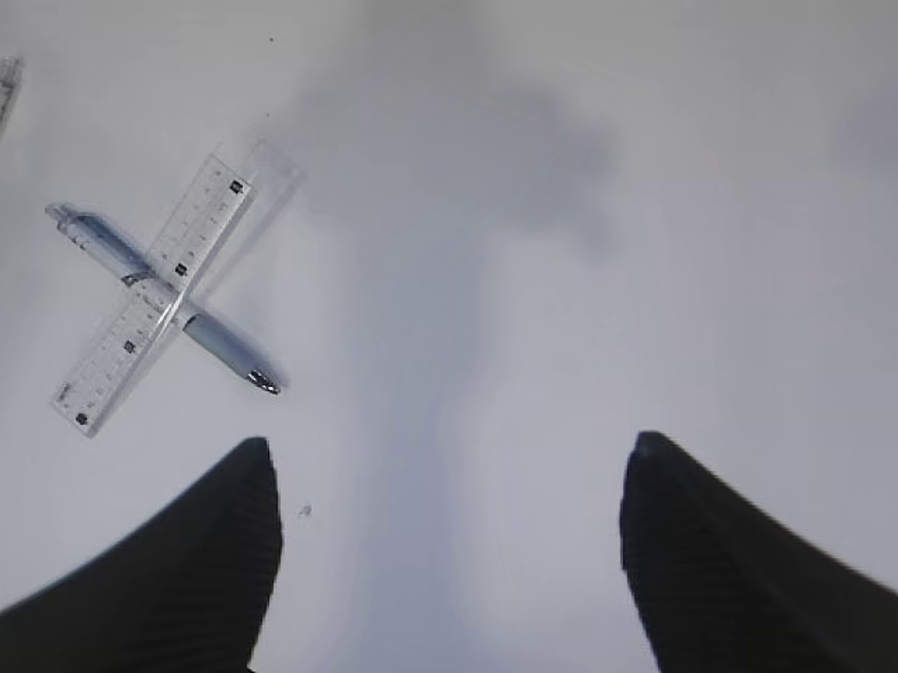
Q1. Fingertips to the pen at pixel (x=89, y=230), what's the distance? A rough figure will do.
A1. about 12 inches

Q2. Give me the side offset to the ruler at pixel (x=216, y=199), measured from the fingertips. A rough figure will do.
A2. 4 inches to the left

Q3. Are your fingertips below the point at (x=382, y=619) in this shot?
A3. no

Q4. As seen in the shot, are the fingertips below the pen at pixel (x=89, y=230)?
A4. yes

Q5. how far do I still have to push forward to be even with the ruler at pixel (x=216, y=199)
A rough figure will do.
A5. about 9 inches

